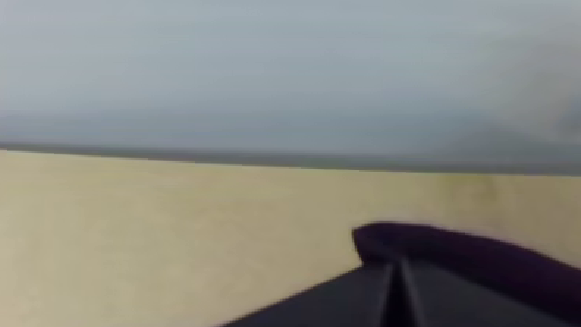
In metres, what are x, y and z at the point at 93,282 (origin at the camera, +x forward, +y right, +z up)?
(0.290, -0.123, -0.072)

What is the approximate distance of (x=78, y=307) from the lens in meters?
0.28

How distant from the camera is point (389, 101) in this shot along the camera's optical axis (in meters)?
0.33

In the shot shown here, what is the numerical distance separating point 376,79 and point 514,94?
3.98 inches

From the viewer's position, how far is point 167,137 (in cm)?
35.4

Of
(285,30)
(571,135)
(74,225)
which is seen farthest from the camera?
(571,135)

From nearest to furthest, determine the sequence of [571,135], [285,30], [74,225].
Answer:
[285,30]
[74,225]
[571,135]

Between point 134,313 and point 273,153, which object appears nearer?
point 134,313

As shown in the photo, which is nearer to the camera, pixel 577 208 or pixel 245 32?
pixel 245 32

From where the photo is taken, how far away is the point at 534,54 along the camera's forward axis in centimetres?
28.9

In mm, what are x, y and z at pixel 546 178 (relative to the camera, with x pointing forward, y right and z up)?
(338, 187, -12)

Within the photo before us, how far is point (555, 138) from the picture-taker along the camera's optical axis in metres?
0.37

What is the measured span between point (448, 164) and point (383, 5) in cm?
18.6

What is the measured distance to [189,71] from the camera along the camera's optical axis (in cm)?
29.9

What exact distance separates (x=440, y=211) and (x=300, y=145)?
11.2cm

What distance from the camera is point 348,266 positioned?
0.994 ft

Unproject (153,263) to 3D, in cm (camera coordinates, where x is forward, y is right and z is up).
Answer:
(29.8, -8.5, -6.0)

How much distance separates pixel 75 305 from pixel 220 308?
91mm

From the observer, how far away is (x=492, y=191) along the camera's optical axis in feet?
1.09

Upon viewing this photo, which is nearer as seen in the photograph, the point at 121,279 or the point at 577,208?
the point at 121,279

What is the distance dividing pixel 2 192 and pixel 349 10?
26.1 centimetres

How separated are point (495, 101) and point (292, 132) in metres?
0.14

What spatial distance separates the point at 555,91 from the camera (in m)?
0.32
